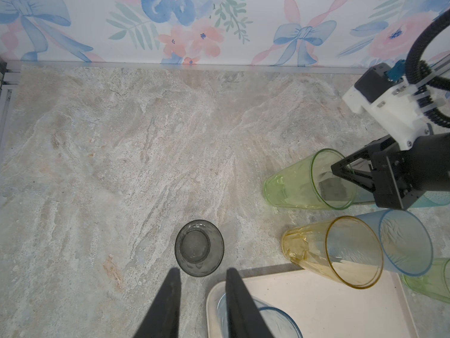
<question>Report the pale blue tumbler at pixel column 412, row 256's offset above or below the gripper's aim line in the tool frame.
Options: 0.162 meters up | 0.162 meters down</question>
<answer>0.162 meters down</answer>
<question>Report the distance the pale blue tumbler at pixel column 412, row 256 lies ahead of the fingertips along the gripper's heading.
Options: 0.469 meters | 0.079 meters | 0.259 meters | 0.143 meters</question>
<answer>0.143 meters</answer>
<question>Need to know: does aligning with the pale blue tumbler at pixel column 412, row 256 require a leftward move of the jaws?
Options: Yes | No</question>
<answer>No</answer>
